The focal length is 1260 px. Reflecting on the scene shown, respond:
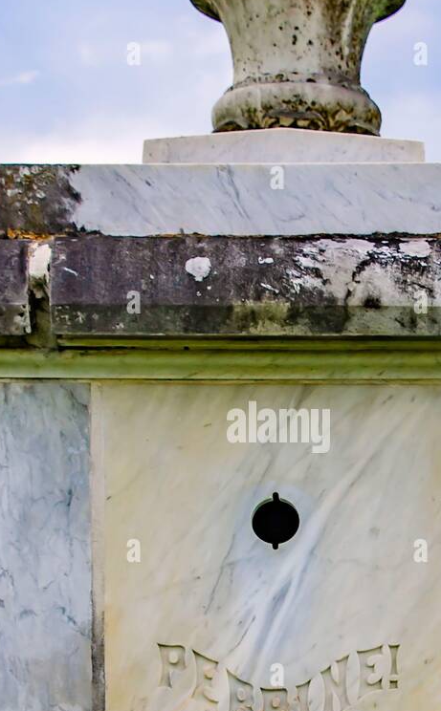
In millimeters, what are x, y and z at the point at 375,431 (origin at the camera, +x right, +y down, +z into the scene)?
(360, 176, 2912)

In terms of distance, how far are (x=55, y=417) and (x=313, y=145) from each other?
962 millimetres

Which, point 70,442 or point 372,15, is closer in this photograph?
point 70,442

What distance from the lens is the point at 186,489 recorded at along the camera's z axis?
9.50 ft

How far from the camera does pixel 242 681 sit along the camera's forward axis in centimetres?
280

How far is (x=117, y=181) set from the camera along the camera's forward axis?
3.08m

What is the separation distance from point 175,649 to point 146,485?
0.38 m

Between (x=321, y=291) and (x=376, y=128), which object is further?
(x=376, y=128)

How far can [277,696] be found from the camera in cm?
280

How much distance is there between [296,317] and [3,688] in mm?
1071

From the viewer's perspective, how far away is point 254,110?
11.3 feet

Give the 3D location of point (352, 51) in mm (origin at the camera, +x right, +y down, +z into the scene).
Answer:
(371, -850, 3604)

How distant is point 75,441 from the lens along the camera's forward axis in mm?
2935

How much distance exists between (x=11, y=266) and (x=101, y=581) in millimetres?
741

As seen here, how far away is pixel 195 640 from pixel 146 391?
59cm

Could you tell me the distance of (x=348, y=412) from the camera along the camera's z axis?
2.93m

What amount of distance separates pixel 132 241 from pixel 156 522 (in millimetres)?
640

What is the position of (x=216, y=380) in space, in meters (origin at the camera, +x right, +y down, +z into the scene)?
(-0.01, 0.06, 2.94)

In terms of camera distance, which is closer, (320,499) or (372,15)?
(320,499)

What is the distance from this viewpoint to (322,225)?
302cm

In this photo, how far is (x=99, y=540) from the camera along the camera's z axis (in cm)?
289
